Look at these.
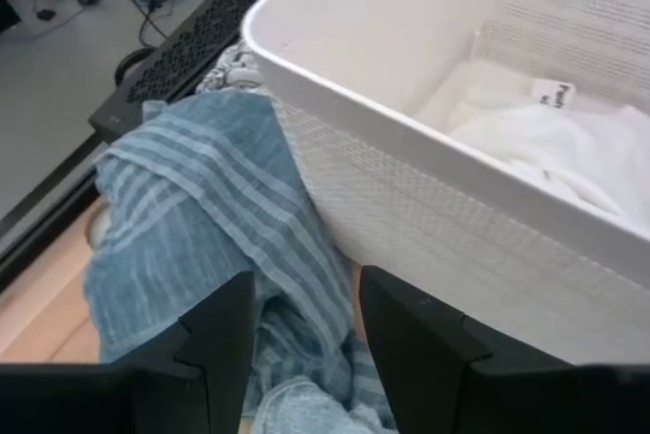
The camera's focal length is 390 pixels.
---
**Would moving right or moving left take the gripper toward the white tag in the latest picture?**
right

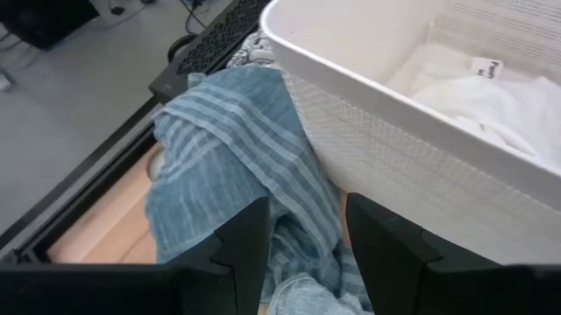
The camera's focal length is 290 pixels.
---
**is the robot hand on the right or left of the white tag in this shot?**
left

